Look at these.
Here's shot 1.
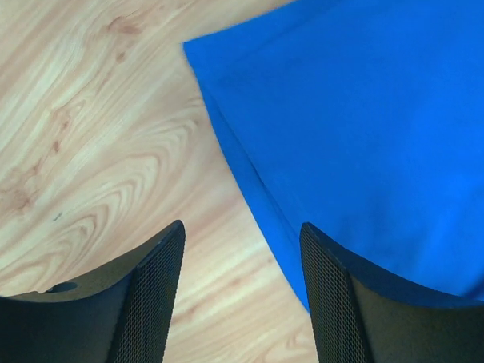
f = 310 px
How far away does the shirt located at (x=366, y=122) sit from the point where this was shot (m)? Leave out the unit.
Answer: 0.218
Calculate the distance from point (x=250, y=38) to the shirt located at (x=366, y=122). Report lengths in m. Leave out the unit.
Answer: 0.099
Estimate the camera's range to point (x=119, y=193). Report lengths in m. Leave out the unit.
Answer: 0.266
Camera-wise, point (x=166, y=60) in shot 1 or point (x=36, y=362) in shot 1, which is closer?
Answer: point (x=36, y=362) in shot 1
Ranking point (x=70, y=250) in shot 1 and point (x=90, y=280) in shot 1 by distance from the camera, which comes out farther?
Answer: point (x=70, y=250) in shot 1
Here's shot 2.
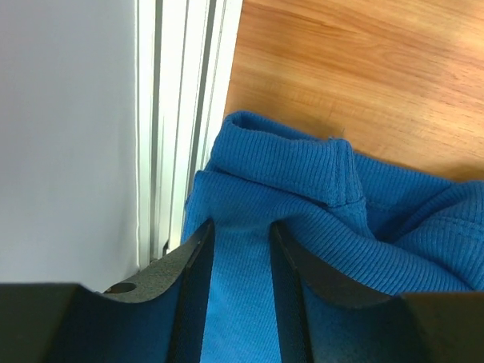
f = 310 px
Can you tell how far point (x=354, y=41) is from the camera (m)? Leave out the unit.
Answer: 0.111
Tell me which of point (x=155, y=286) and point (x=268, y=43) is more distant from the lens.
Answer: point (x=268, y=43)
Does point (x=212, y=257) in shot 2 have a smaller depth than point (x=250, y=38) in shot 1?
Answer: yes
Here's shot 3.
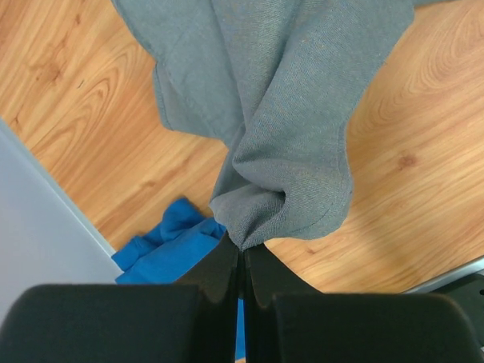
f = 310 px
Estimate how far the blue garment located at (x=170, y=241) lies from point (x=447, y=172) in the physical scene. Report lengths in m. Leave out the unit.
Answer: 0.274
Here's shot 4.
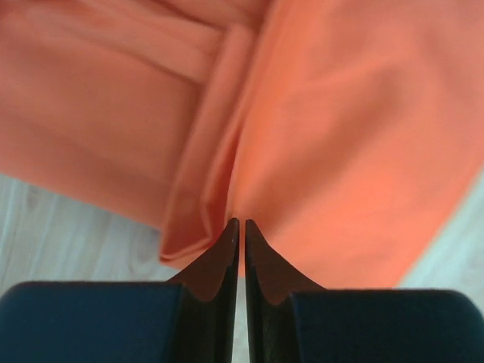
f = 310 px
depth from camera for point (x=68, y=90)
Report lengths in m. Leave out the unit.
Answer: 0.149
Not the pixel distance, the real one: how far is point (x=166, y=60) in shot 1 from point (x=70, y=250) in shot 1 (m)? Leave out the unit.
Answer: 0.197
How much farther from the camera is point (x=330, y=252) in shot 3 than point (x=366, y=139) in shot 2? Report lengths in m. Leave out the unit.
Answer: 0.199
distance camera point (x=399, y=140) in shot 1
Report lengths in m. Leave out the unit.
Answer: 0.218
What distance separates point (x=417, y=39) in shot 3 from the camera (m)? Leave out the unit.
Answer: 0.253
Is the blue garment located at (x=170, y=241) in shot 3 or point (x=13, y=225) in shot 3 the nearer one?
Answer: blue garment located at (x=170, y=241) in shot 3
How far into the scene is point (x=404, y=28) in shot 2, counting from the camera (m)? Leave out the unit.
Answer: 0.105
